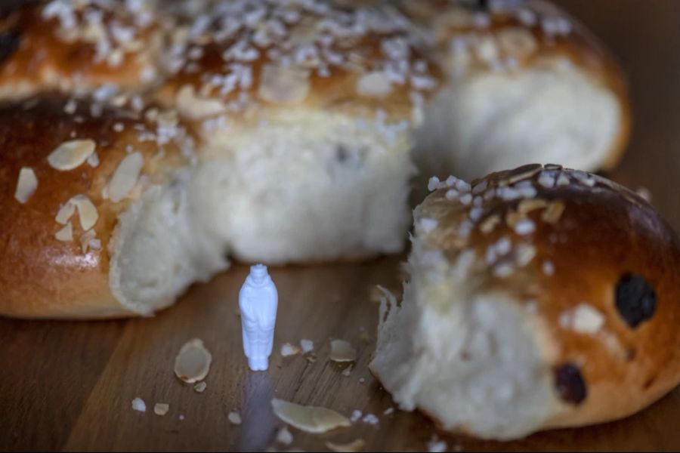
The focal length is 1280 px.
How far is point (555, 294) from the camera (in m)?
0.279
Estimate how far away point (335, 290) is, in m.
0.349
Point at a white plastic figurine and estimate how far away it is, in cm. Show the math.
Location: (258, 316)
Opposite edges: (258, 264), (258, 371)
Size in pixels = 371 - 264 = 107 px
True size ~ 2.5 cm
Distance = focal length * true size / size in pixels = 1280 * 2.5 / 107 = 29.9 cm
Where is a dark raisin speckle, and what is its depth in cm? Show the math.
Location: (635, 299)
Opposite edges: (630, 273), (639, 323)
Size in pixels = sqrt((639 - 630)**2 + (323 - 273)**2) = 51 px
True size ~ 1.1 cm
Distance = focal length * true size / size in pixels = 1280 * 1.1 / 51 = 27.6 cm
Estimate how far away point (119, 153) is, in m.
0.330
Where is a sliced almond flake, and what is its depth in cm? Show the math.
Location: (308, 417)
Opposite edges: (273, 408), (350, 425)
Size in pixels = sqrt((350 - 273)**2 + (425 - 408)**2) = 79 px
True size ~ 1.8 cm
Distance = focal length * true size / size in pixels = 1280 * 1.8 / 79 = 29.2 cm
